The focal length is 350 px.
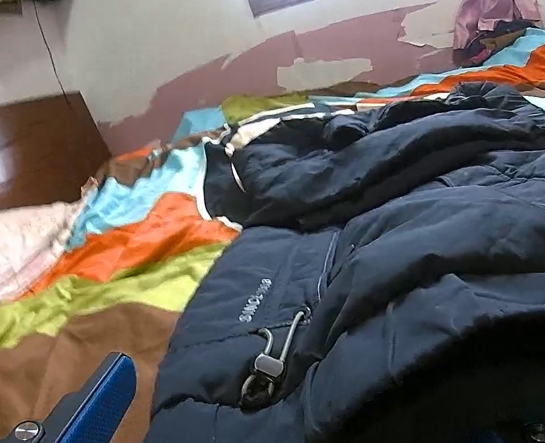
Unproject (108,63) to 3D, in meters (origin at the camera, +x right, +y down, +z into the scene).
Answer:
(-0.754, -0.747, 1.368)

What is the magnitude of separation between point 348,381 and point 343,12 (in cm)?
143.3

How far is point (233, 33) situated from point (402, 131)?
1.156m

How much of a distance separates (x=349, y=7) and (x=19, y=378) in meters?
1.463

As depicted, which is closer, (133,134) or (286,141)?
(286,141)

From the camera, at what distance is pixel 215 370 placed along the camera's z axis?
0.378 ft

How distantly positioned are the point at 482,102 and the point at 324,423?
503 millimetres

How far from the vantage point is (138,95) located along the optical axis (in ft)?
4.644

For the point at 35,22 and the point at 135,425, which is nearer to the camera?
the point at 135,425

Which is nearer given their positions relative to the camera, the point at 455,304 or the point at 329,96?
the point at 455,304

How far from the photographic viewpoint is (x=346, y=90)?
111.5 cm

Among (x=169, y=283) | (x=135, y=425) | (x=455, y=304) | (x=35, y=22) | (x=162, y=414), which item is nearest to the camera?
(x=455, y=304)

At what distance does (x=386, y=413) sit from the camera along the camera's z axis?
74 mm

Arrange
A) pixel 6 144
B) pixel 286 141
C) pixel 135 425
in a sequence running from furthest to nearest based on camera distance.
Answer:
pixel 6 144 > pixel 286 141 > pixel 135 425

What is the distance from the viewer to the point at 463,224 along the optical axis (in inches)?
3.91

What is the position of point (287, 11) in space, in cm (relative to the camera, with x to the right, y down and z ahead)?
(5.3, -84.4, 121.7)

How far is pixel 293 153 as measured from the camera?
513 mm

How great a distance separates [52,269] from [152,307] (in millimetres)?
439

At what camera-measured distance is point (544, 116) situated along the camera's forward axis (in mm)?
355

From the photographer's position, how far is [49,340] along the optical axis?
24.6cm

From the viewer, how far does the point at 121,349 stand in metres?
0.215

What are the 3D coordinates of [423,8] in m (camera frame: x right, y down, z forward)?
(0.591, -0.872, 1.120)

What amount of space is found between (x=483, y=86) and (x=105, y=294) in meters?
0.677
